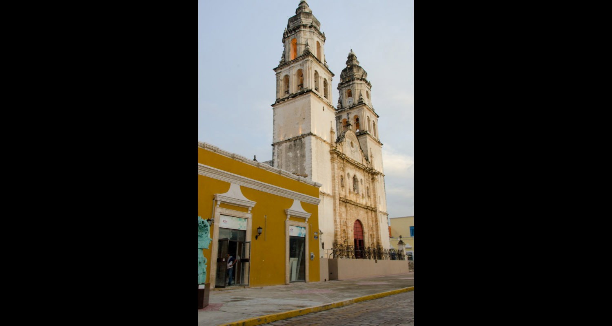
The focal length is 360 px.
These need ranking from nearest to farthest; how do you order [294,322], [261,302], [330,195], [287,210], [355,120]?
[294,322] < [261,302] < [287,210] < [330,195] < [355,120]

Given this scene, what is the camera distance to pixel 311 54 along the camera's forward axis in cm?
2533

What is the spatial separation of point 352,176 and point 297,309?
21733 millimetres

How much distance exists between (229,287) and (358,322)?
6819 mm

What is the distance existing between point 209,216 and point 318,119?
48.7ft

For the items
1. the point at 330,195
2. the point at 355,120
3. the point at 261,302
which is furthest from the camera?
the point at 355,120

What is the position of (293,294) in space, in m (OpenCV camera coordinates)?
(-0.32, 3.38, 9.30)

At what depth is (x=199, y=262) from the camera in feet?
25.3

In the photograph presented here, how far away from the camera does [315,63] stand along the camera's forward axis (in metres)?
25.7

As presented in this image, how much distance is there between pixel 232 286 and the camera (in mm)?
11172

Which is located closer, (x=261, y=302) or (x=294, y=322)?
(x=294, y=322)

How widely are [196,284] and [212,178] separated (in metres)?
9.08

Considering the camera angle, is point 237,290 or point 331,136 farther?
point 331,136

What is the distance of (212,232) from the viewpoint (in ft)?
35.2

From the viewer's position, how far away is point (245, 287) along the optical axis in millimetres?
11508

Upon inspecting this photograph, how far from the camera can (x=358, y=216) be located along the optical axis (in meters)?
26.7

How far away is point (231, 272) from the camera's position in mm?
11273

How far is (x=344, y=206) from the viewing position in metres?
24.8

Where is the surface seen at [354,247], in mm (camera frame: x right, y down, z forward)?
(3351, 5791, 24844)

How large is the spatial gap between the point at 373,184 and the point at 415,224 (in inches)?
1158

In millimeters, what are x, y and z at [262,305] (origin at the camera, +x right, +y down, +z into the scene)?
(-834, 2737, 6938)

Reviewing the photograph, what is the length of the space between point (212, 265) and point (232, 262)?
2.97 ft

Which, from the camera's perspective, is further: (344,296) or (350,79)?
(350,79)
